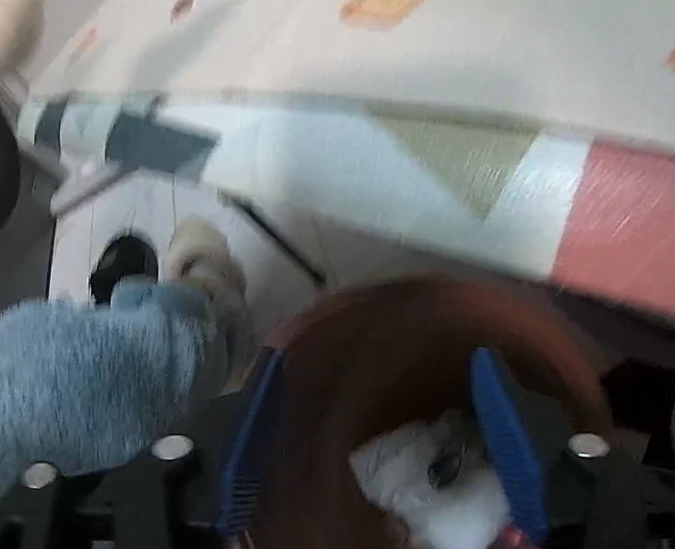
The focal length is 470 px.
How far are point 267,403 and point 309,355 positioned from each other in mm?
252

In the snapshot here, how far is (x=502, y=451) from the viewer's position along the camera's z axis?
0.092 metres

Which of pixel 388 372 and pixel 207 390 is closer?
pixel 388 372

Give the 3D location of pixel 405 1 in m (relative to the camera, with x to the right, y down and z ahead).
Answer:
(0.030, -0.130, 0.195)

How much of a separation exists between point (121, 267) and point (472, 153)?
84.6cm

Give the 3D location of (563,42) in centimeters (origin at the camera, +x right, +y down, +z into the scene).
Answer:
(8.4, -8.7, 14.5)

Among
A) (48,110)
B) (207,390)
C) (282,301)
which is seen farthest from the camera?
(282,301)

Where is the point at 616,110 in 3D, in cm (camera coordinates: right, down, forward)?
(8.9, -5.2, 12.5)

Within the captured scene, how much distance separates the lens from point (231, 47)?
0.240 m

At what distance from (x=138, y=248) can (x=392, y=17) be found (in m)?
0.839

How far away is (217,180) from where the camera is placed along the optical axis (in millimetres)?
203

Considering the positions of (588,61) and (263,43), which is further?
(263,43)

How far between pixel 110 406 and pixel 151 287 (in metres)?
0.277

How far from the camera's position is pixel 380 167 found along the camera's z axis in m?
0.161

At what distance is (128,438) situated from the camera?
30.5cm

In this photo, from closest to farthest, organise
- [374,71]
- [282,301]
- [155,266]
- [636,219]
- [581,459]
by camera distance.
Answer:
[581,459] < [636,219] < [374,71] < [282,301] < [155,266]

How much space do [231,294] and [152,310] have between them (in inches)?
9.12

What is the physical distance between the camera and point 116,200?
113.2 cm

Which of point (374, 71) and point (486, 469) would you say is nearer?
point (374, 71)

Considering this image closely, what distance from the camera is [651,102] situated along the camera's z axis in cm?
12.0

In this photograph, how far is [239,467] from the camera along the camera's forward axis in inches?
3.00

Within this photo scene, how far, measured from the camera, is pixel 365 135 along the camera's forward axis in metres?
0.168

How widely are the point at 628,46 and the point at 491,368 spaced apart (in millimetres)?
129
